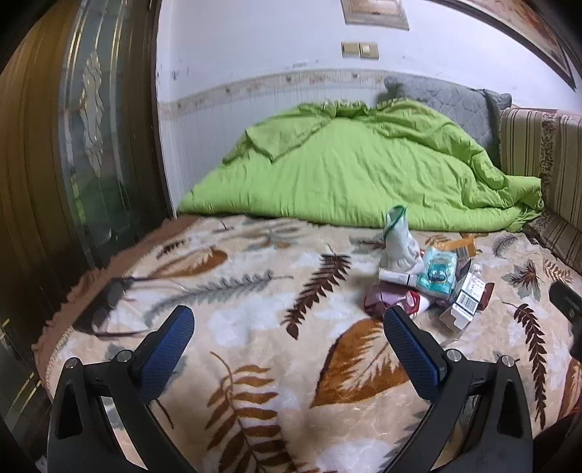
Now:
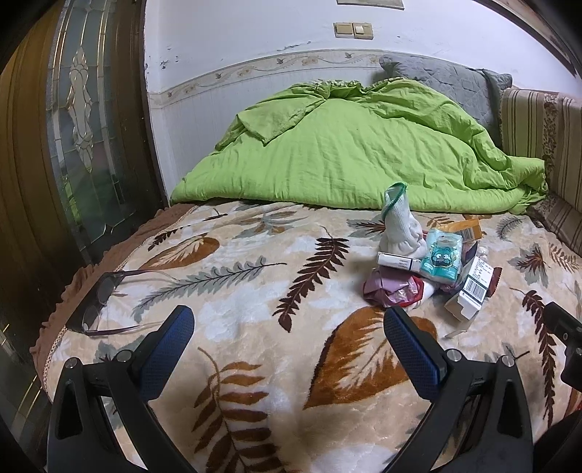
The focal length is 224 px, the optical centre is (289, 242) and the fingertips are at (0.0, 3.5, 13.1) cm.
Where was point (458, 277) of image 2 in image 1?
[452, 292]
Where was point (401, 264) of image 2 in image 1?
[400, 279]
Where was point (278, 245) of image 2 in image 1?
[284, 259]
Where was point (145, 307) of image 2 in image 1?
[155, 313]
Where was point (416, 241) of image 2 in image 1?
[413, 258]
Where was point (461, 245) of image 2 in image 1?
[456, 262]
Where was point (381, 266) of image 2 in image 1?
[381, 281]
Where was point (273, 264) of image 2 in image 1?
[280, 277]
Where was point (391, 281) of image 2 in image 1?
[390, 295]
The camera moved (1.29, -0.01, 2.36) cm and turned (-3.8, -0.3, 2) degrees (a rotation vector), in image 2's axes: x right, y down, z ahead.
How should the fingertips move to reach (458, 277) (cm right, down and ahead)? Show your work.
In image 1: (452, 292)
Lens distortion: too large to triangulate
Depth ~ 22.4 cm
Right of the camera ~ 21.6 cm
Down from the camera ~ 4.6 cm
Offset = (right, down, depth) - fingertips = (21.6, 4.6, 22.4) - (0.0, 3.5, 13.1) = (21.6, 1.1, 9.3) cm
Between the fingers? no
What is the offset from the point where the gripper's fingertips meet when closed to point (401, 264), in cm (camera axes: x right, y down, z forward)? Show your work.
In image 1: (400, 279)
Lens distortion: too large to triangulate
Depth ~ 22.2 cm
Right of the camera ~ 12.3 cm
Down from the camera ~ 2.5 cm
Offset = (right, down, depth) - fingertips = (12.3, 2.5, 22.2) - (0.0, 3.5, 13.1) = (12.3, -1.0, 9.1) cm
Between the fingers? no
